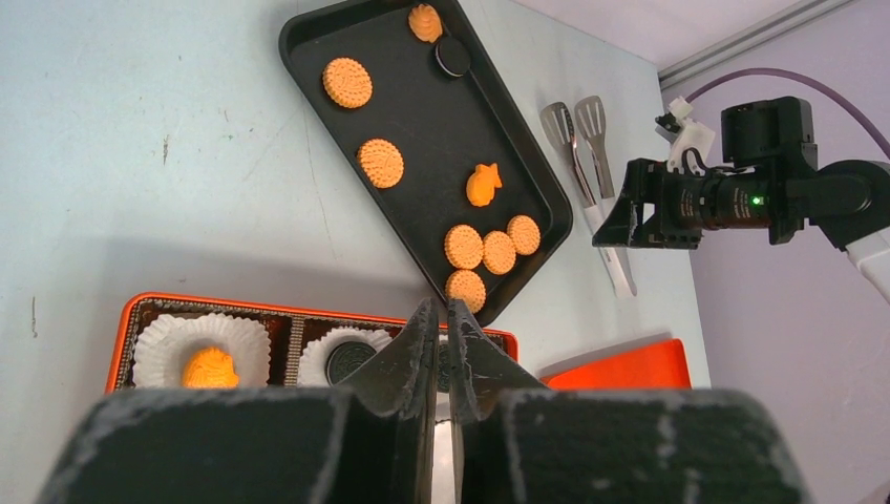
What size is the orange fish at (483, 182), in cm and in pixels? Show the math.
Real span ≈ 4.8 cm
Endpoints: (483, 164), (483, 206)
Span in pixels = 206 - 164 = 42 px
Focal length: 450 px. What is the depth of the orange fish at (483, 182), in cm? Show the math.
Depth = focal length * real span / span in pixels = 450 * 4.8 / 42 = 51.4 cm
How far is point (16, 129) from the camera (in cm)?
29.1
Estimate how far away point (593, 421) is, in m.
0.032
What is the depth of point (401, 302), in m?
0.437
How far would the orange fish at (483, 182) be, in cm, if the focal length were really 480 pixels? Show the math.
Depth = focal length * real span / span in pixels = 480 * 4.8 / 42 = 54.9 cm
